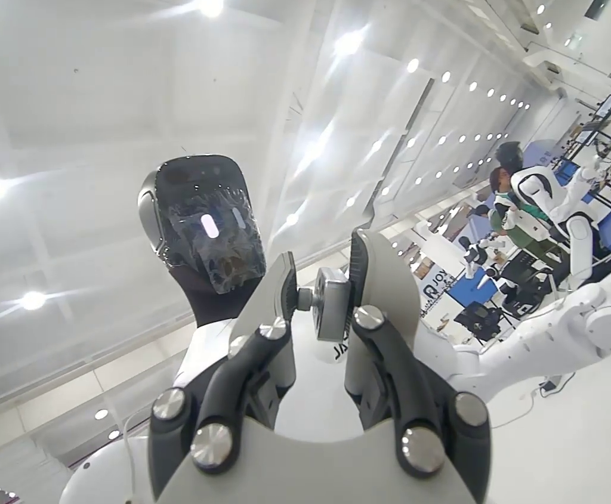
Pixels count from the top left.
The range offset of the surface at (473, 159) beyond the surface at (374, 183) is 1.34 metres.
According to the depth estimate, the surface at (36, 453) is 3.98 metres from the camera.
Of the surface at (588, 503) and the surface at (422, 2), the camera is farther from the surface at (422, 2).
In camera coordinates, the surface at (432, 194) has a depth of 8.48 metres.
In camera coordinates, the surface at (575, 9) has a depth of 5.63 metres.
